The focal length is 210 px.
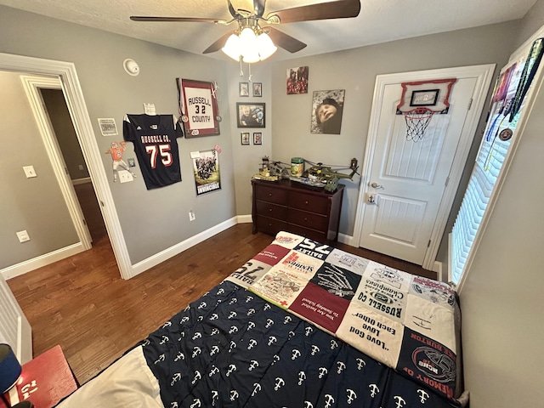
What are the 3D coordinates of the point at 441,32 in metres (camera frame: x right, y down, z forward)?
(1.50, -1.52, 1.89)

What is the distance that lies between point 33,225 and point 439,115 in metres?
4.47

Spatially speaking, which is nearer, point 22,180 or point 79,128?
point 79,128

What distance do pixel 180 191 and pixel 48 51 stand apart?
156 centimetres

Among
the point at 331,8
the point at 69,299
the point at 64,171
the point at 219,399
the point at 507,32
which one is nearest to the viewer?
the point at 219,399

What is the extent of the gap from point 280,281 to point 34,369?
127 centimetres

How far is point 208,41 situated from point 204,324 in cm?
245

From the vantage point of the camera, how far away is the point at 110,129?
1.98 metres

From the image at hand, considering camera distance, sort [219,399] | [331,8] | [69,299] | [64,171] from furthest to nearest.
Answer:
[64,171]
[69,299]
[331,8]
[219,399]

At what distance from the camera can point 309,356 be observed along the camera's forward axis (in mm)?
1040

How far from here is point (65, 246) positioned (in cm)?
268

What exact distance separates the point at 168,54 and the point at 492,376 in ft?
10.5

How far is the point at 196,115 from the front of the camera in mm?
2582

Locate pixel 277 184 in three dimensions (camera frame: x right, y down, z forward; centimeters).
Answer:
(7, -27, 288)

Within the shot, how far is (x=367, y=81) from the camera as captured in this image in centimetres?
232

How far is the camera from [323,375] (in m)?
0.96

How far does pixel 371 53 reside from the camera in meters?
2.23

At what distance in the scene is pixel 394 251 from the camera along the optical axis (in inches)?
104

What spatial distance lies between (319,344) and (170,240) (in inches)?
88.3

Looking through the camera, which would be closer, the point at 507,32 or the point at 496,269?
the point at 496,269

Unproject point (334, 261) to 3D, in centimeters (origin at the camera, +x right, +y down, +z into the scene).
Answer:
(49, 45, 167)

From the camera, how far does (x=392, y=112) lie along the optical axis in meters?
2.26
